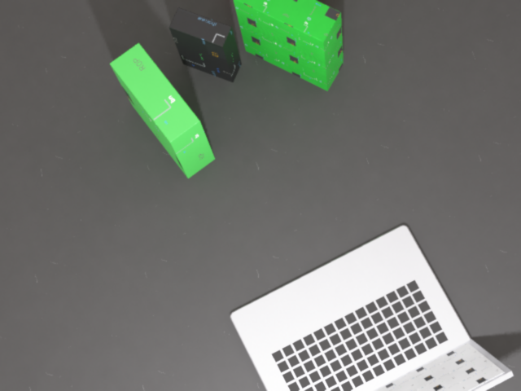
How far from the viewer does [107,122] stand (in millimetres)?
2035

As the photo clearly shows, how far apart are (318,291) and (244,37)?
17.76 inches

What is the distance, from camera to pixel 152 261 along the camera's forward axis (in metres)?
1.958

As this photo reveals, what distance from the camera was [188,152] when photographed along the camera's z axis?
1.894 m

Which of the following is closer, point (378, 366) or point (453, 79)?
point (378, 366)

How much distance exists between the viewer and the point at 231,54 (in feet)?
6.418

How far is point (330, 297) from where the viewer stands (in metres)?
1.902

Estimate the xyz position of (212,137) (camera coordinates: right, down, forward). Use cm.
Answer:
(-8.2, -10.0, 201.0)

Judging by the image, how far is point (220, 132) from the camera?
201.2 centimetres

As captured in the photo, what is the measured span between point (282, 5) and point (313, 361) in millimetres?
570

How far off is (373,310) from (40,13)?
0.807m

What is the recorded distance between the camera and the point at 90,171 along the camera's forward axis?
2012 millimetres

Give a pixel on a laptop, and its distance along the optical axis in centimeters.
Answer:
[365, 327], 188.2 centimeters

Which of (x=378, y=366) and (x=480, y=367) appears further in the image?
(x=378, y=366)

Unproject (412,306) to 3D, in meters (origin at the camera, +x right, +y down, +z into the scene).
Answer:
(0.246, 0.180, 1.886)

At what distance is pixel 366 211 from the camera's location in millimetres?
1950

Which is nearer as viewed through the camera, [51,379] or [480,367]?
[480,367]

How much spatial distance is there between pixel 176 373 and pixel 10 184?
44.3 centimetres
